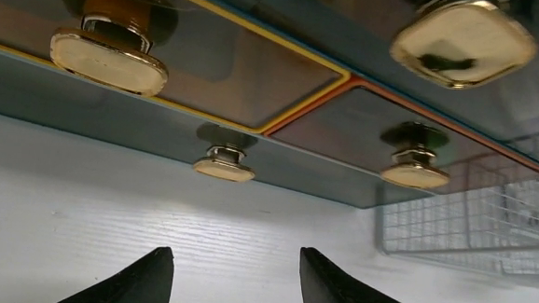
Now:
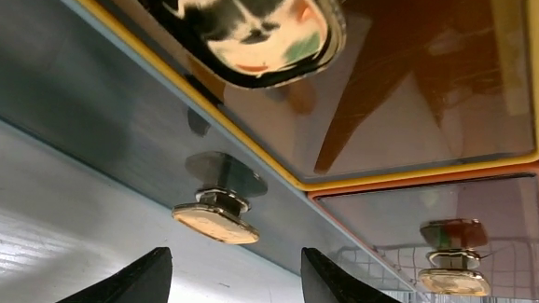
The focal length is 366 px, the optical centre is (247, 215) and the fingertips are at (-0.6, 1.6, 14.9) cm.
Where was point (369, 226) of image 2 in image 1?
[324, 143]
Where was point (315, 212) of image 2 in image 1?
[278, 144]
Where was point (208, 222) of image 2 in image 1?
[218, 170]
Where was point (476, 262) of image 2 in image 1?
[434, 158]
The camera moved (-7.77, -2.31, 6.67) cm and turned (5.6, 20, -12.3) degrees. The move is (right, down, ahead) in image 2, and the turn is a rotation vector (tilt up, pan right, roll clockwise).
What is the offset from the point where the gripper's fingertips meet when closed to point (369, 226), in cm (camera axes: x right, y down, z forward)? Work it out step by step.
Match in image 1: (324, 143)
Lens distortion: small
Corrected for the turn = (324, 143) rotated by (-5.6, -20, 12.3) degrees = (205, 184)
Shift in x = 205 − 369 = -164 px
Pixels from centre = 205 − 247 = -42 px
Depth = (focal length × move right − pixels from centre × move ahead) ÷ shift = (366 × (-7.77) − (-42) × 6.67) ÷ (-164) = (-2843.82 − (-280.14)) ÷ (-164) = -2563.68 ÷ (-164) = 15.6 cm
Right of the camera = (x − centre x) × depth ÷ focal length = (369 − 247) × 15.6 ÷ 366 = 5.2 cm
Down from the camera = (y − centre y) × depth ÷ focal length = (226 − 215) × 15.6 ÷ 366 = 0.5 cm
From the fingertips = (right, down, depth) − fingertips = (5.2, 0.5, 15.6) − (-0.6, 1.6, 14.9) = (5.8, -1.1, 0.7) cm
Between the fingers? no
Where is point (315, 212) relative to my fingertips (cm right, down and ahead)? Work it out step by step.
Match in image 1: (278, 144)
Lens distortion: small
Corrected for the turn = (278, 144) rotated by (-5.6, -20, 12.3) degrees = (160, 174)
Shift in x = 160 − 315 = -155 px
Pixels from centre = 160 − 247 = -87 px
Depth = (focal length × move right − pixels from centre × move ahead) ÷ shift = (366 × (-7.77) − (-87) × 6.67) ÷ (-155) = (-2843.82 − (-580.29)) ÷ (-155) = -2263.53 ÷ (-155) = 14.6 cm
Right of the camera = (x − centre x) × depth ÷ focal length = (315 − 247) × 14.6 ÷ 366 = 2.7 cm
Down from the camera = (y − centre y) × depth ÷ focal length = (212 − 215) × 14.6 ÷ 366 = -0.1 cm
From the fingertips = (right, down, depth) − fingertips = (2.7, -0.1, 14.6) − (-0.6, 1.6, 14.9) = (3.3, -1.7, -0.3) cm
Between the fingers? maybe
